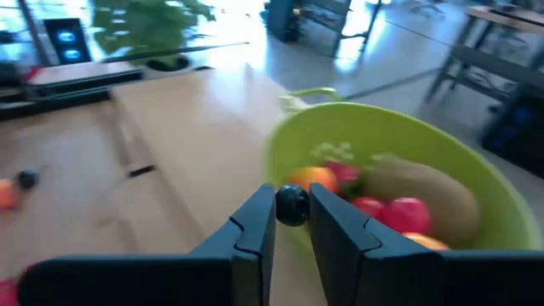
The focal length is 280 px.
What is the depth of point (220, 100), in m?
0.328
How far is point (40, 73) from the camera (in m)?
0.573
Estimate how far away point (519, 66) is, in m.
2.037
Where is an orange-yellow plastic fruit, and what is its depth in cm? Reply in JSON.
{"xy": [307, 175], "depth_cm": 18.9}
